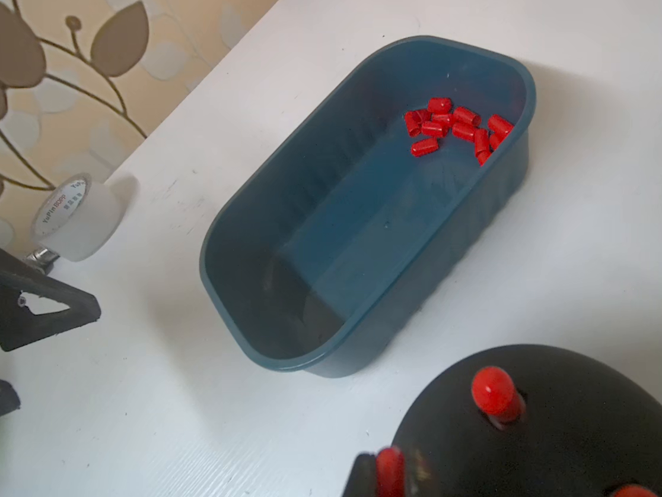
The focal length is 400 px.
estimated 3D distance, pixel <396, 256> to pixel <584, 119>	17.3 centimeters
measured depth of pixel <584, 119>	28.1 centimeters
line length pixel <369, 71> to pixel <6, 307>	30.4 centimeters
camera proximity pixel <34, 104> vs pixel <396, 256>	pixel <396, 256>
